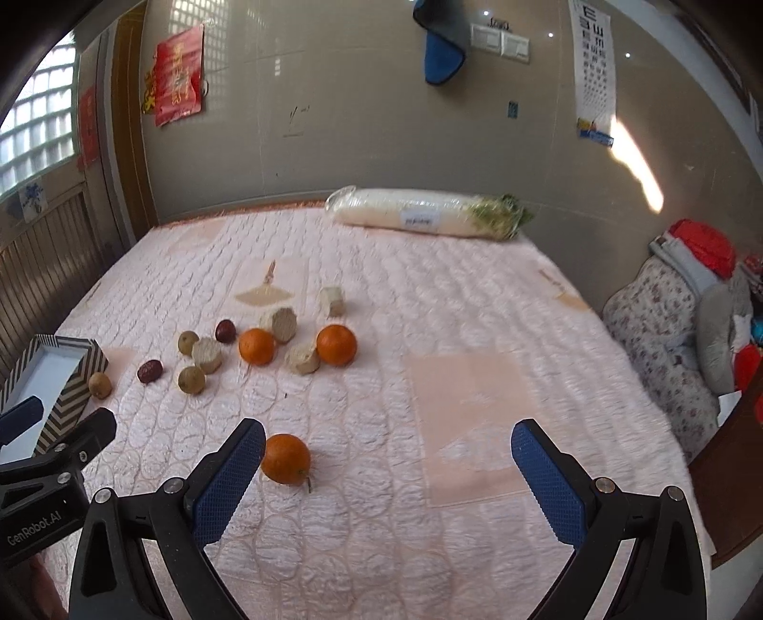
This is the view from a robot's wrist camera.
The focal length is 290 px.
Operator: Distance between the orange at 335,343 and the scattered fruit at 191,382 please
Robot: 0.127 m
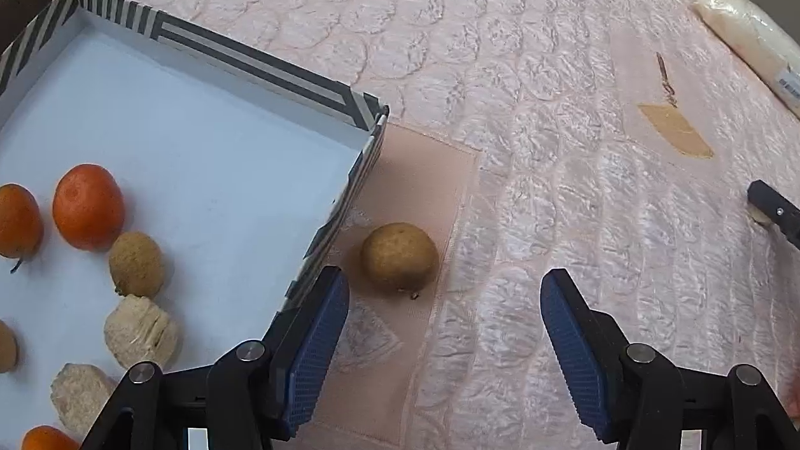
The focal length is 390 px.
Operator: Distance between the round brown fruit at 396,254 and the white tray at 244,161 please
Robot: 0.079 m
